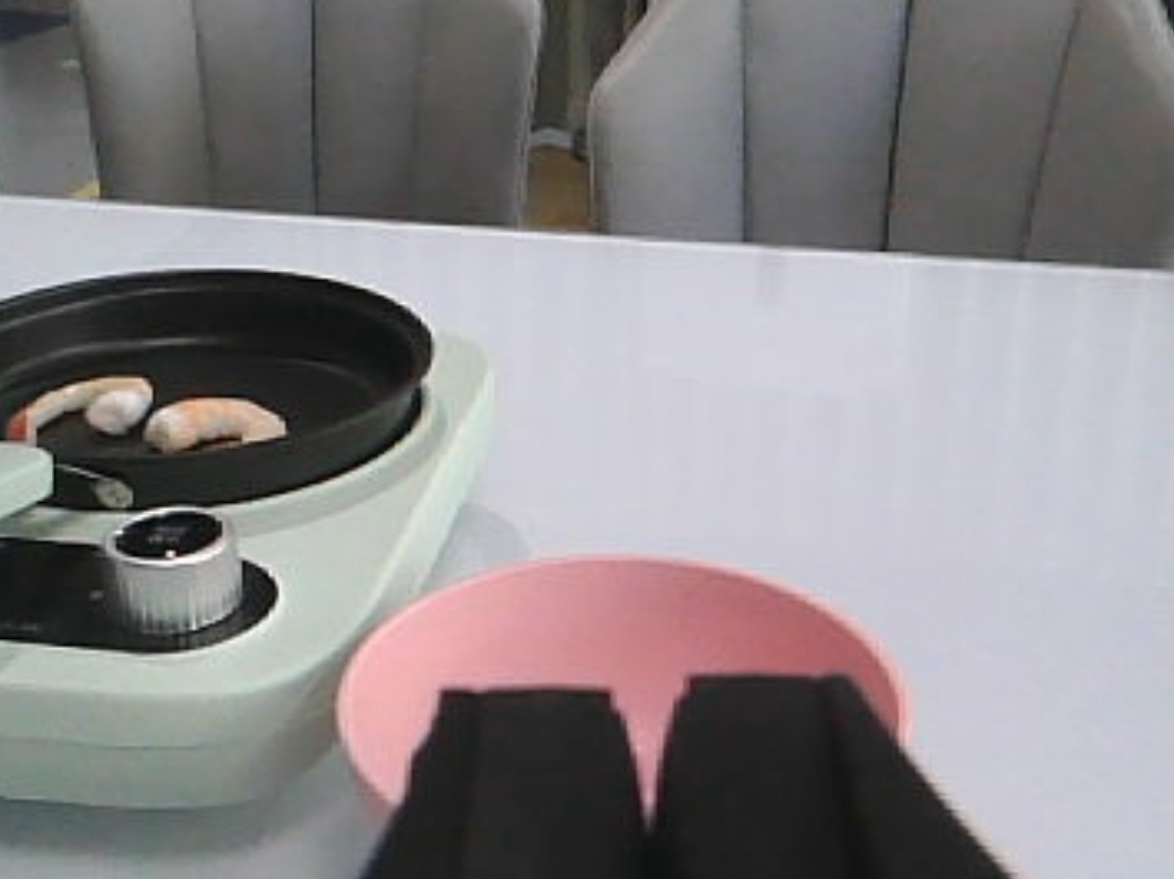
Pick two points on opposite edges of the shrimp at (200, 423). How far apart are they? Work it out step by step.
True span ≈ 3.9 cm
Edge pixels: (146, 430), (275, 414)
Apparent span = √((275 − 146)² + (430 − 414)²) = 130 px
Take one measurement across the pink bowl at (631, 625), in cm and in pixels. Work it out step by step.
True span ≈ 13.4 cm
Edge pixels: (341, 686), (891, 665)
Apparent span = √((891 − 341)² + (686 − 665)²) = 550 px
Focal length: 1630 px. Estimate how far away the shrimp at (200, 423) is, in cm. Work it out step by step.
Depth = focal length × true span ÷ apparent span = 1630 × 3.9 ÷ 130 = 48.9 cm
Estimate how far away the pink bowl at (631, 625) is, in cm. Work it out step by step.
Depth = focal length × true span ÷ apparent span = 1630 × 13.4 ÷ 550 = 39.7 cm
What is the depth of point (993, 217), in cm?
131.8
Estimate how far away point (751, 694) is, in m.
0.111
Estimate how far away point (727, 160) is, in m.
1.340
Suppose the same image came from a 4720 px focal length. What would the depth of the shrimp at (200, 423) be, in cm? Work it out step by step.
Depth = focal length × true span ÷ apparent span = 4720 × 3.9 ÷ 130 = 141.6 cm
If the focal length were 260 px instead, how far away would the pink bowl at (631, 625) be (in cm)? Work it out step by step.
Depth = focal length × true span ÷ apparent span = 260 × 13.4 ÷ 550 = 6.3 cm
